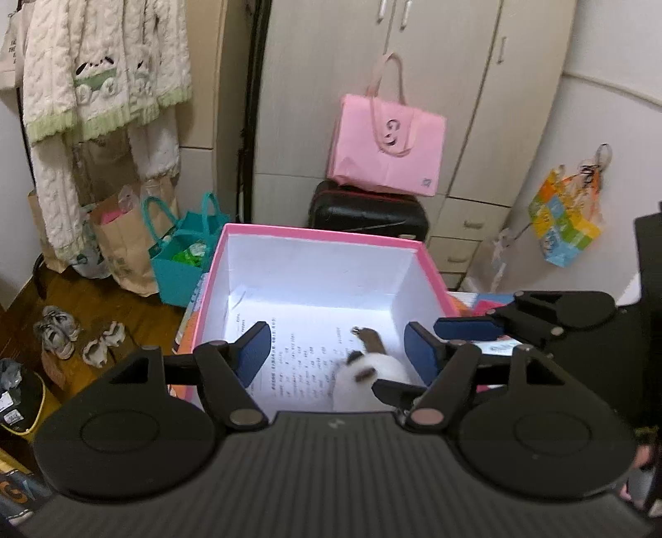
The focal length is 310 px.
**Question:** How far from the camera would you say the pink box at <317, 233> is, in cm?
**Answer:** About 30.3 cm

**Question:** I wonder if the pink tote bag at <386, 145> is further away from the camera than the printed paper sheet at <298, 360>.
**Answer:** Yep

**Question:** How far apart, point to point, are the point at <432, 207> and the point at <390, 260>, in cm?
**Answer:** About 87.1 cm

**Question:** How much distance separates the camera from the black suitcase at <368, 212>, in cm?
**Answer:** About 86.6 cm

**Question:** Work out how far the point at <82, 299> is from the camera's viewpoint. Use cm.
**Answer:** About 97.4 cm

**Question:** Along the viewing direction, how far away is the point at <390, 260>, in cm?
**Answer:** About 33.0 cm

